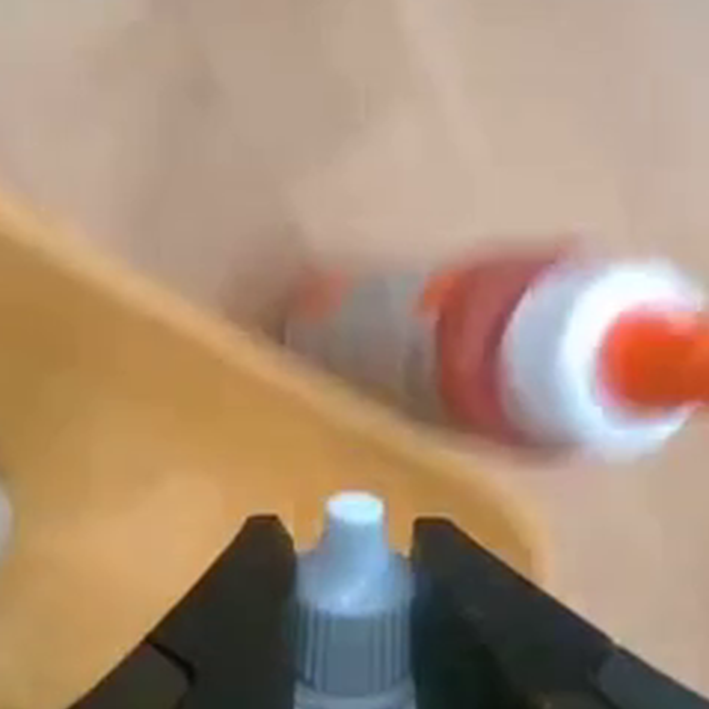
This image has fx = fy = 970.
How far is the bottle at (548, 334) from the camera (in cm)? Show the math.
Physical size ≈ 3.1 cm
Endpoints: (536, 450), (558, 253)
Size in pixels = √((558 - 536)² + (450 - 253)²) = 198 px
Depth = focal length × physical size / size in pixels = 970 × 3.1 / 198 = 15.2 cm
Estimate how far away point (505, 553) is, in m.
0.16
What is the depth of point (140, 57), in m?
0.21
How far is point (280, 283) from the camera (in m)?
0.22
